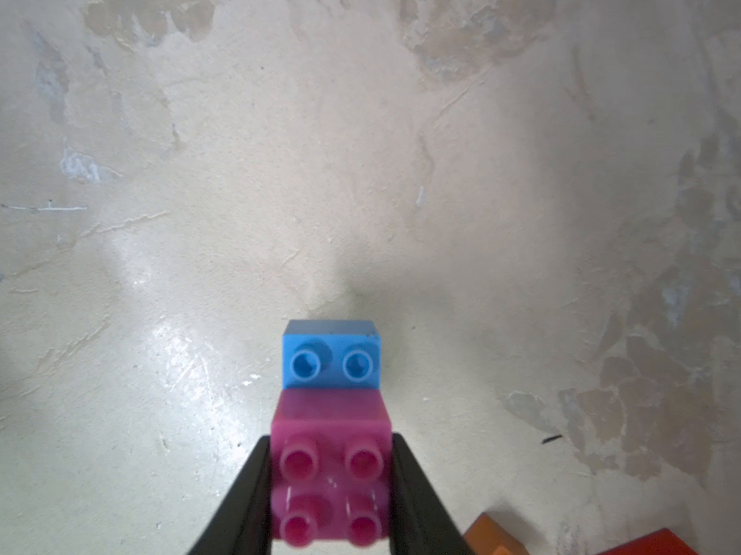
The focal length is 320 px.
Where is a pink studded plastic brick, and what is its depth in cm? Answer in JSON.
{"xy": [332, 425], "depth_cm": 8.4}
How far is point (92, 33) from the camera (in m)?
0.15
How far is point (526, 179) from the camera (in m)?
0.16
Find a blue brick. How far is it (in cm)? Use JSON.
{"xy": [332, 350], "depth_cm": 10.0}
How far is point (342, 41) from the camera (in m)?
0.15
